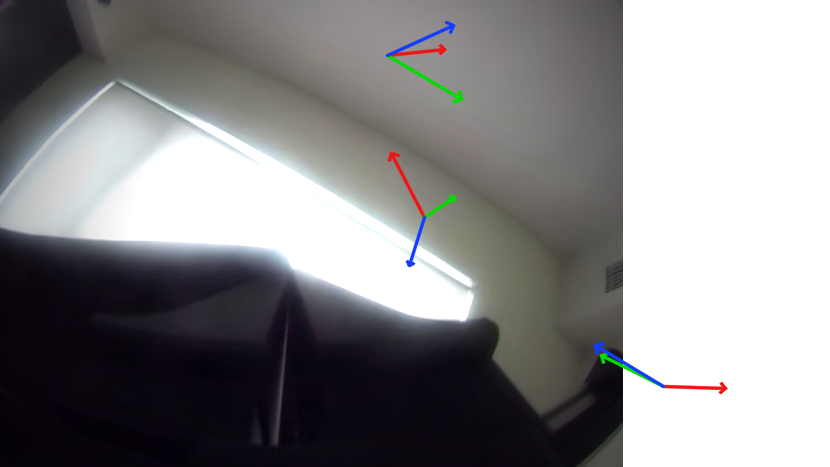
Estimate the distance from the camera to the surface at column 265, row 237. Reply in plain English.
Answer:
It's about 94.9 centimetres away.
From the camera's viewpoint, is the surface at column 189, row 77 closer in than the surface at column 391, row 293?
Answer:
no
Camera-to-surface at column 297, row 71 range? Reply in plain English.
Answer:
About 107.2 centimetres.
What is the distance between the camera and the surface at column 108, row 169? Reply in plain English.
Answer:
The depth is 92.9 centimetres.
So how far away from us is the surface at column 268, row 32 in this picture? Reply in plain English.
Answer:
I'd estimate 96.7 centimetres.
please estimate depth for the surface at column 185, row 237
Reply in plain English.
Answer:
Estimated at 90.1 centimetres.
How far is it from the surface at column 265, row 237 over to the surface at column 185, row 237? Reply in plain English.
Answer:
roughly 26.3 centimetres
